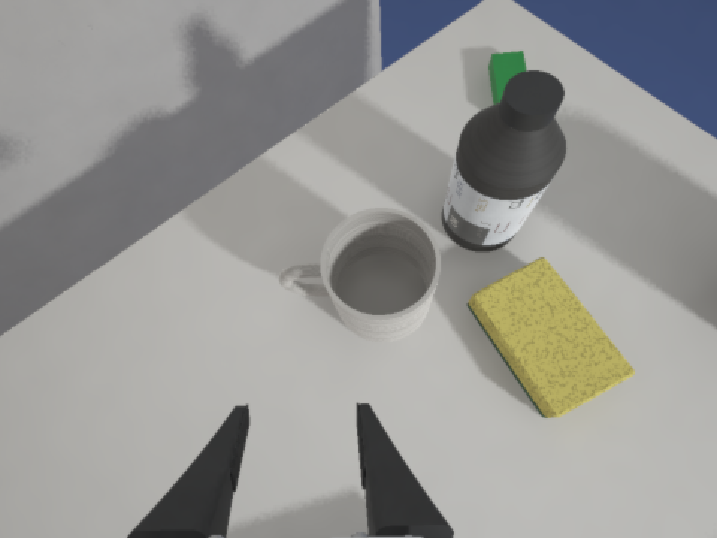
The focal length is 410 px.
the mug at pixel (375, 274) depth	349 millimetres.
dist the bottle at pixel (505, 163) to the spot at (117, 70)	464 millimetres.
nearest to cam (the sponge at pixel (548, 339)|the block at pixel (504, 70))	The sponge.
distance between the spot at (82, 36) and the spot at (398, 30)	1332 millimetres.
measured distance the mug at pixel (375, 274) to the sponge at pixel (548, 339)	137 millimetres.
